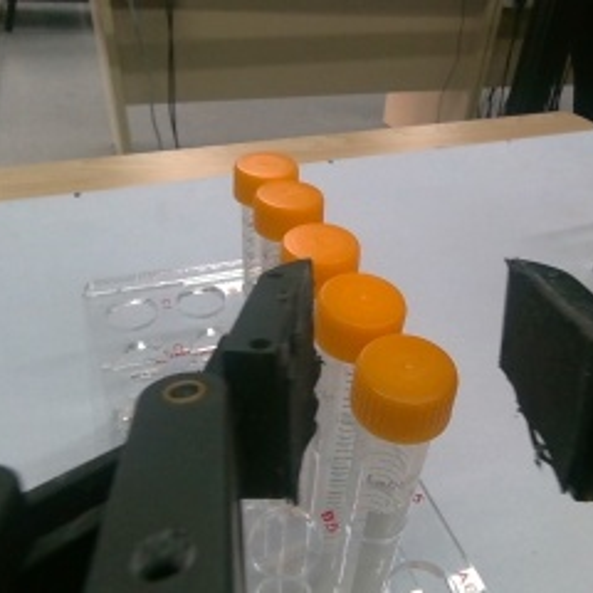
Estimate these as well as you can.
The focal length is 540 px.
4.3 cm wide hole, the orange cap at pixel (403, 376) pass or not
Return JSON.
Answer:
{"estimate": true}
